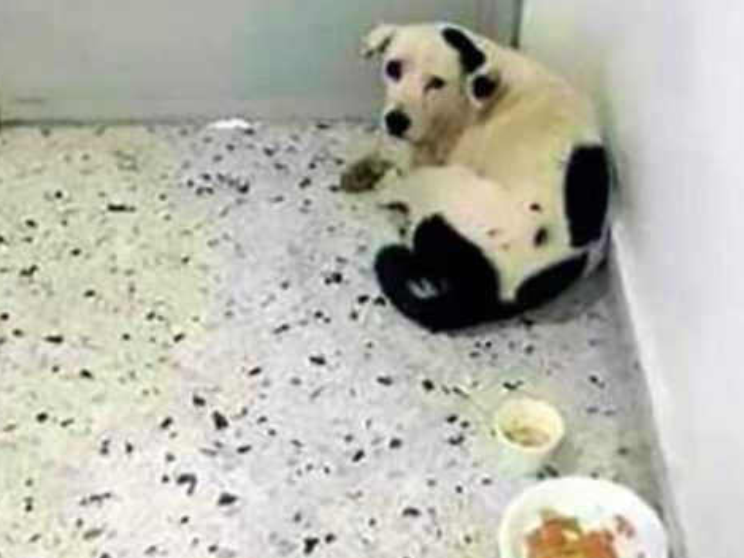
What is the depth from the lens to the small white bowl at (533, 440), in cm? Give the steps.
Edge pixels: (528, 395), (528, 475)
Physical size parallel to the image plane ≈ 9.4 cm
Size in pixels = 475 − 395 = 80 px
Focal length ≈ 1460 px
Depth = focal length × physical size ÷ size in pixels = 1460 × 9.4 ÷ 80 = 171.6 cm
